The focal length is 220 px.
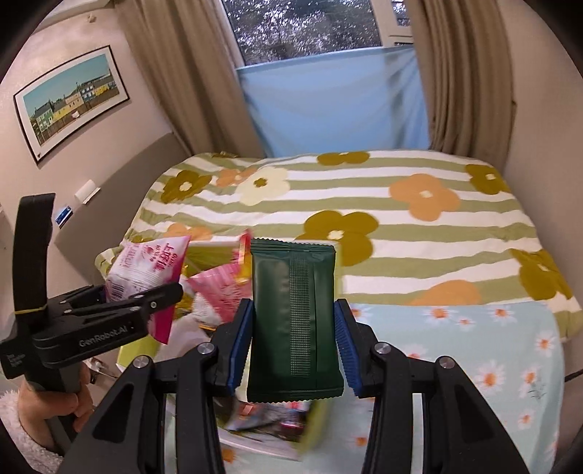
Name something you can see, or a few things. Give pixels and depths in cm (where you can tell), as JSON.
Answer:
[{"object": "dark green sachet", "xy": [295, 321], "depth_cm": 11.2}, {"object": "fluffy white sleeve", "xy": [22, 434]}, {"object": "bed", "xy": [419, 233], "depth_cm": 61.9}, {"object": "blue sheet", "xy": [335, 106], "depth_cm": 109.7}, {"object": "light blue daisy-print cloth", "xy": [492, 357]}]

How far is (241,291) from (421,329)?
268 mm

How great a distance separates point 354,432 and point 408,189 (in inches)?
31.90

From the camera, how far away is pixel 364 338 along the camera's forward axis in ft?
0.285

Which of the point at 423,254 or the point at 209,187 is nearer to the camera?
the point at 423,254

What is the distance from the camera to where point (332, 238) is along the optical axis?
2.300 ft

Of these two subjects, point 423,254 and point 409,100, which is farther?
point 409,100

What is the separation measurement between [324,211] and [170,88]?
1341 mm

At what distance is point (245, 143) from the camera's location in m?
1.323

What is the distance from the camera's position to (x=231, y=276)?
0.271 metres

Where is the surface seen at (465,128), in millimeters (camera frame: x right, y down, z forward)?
(928, -646, 786)

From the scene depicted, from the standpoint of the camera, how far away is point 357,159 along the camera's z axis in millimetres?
961

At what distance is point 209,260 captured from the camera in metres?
0.362

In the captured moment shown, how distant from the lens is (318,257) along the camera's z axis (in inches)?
4.98

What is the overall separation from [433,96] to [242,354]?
133.4cm

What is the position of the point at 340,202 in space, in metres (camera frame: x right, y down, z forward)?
(0.180, -0.174, 0.804)

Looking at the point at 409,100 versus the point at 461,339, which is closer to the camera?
the point at 461,339

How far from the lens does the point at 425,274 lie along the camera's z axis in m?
0.522
